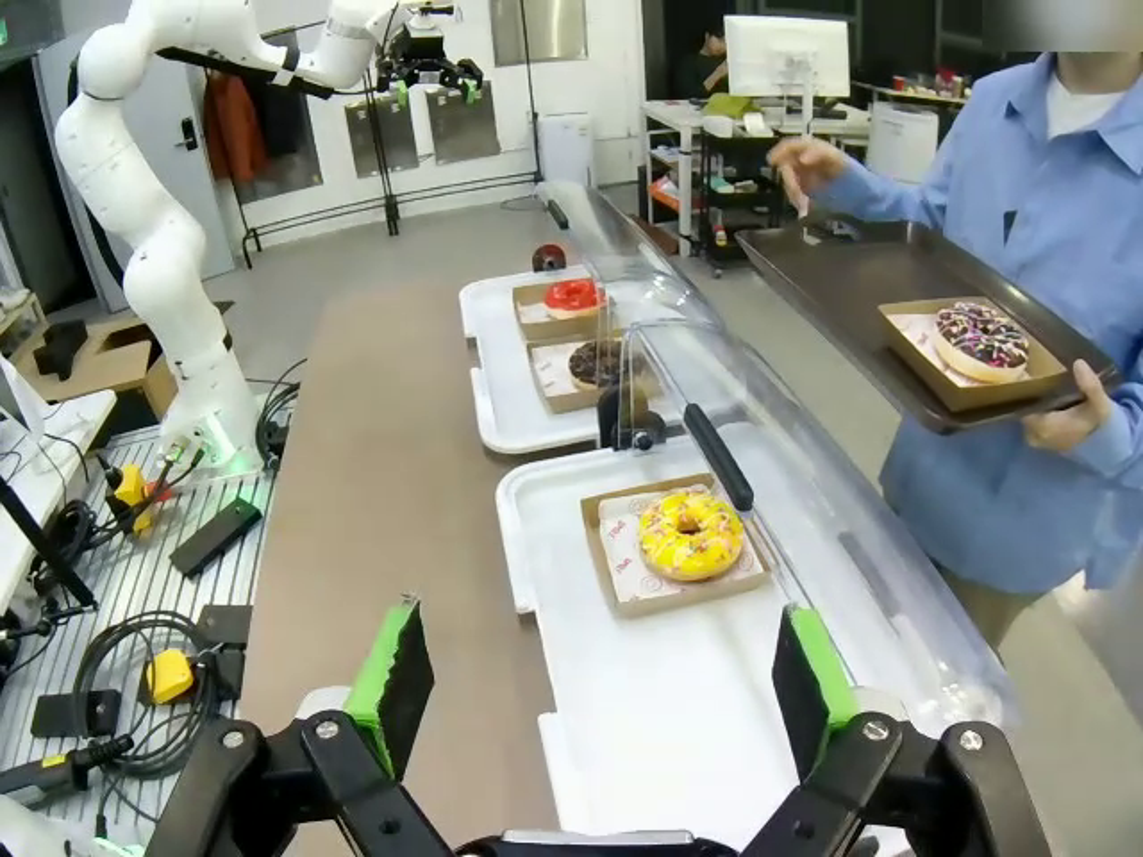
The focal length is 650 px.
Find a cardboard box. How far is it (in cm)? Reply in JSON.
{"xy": [747, 575], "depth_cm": 52.7}
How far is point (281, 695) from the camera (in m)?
0.481
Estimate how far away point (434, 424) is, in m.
0.766
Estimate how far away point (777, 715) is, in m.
0.439
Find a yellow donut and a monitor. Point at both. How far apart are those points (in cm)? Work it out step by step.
Yellow donut: pixel (692, 531), depth ~ 58.1 cm
Monitor: pixel (772, 49), depth ~ 216.5 cm
Difference across the image ~ 176.8 cm
Depth difference = 216.5 - 58.1 = 158.4 cm
Distance = sqrt(difference across the image**2 + depth difference**2) = sqrt(176.8**2 + 158.4**2) = 237.4 cm
